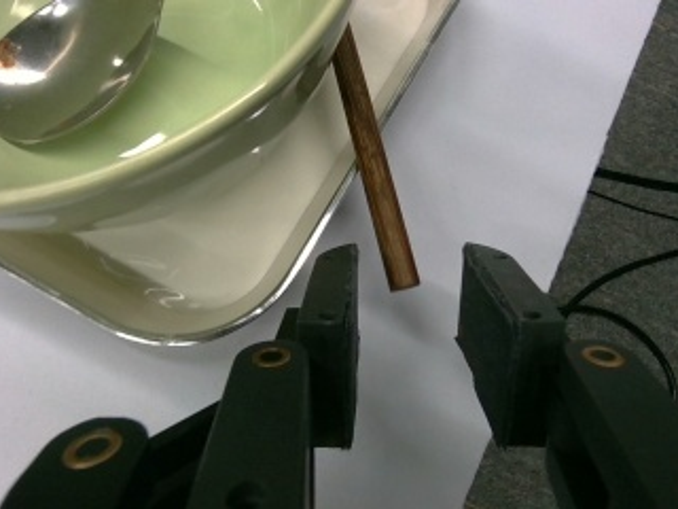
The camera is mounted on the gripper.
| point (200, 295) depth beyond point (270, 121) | 4.6 cm. |
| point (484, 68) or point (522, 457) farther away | Point (522, 457). |
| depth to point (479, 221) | 13.2 cm. |
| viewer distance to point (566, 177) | 13.6 cm. |
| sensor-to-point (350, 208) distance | 13.1 cm. |
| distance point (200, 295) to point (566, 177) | 11.2 cm. |
